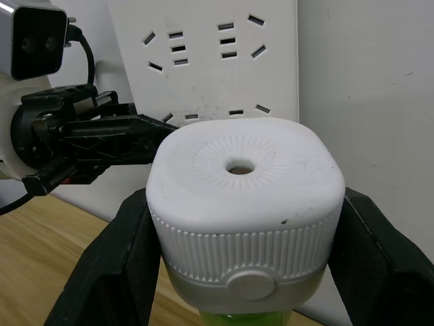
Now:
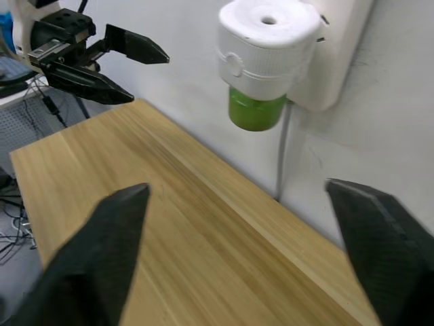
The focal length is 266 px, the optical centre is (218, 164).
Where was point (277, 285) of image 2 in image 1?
out of view
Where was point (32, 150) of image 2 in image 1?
out of view
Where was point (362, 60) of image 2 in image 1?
hidden
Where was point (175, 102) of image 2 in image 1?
[82, 190]
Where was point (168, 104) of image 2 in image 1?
[74, 193]
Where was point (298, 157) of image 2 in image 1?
hidden
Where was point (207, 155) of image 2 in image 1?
hidden
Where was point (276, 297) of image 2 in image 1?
out of view
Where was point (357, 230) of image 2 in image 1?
on the gripper
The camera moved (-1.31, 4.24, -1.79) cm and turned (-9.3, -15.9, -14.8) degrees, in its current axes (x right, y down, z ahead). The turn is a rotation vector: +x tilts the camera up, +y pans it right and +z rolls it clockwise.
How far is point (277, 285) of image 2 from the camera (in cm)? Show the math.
Match in image 1: out of view, so can't triangulate
Depth by eye ≈ 29.2 cm
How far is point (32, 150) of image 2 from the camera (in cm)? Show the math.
Match in image 1: out of view, so can't triangulate
Depth by eye ≈ 51.4 cm
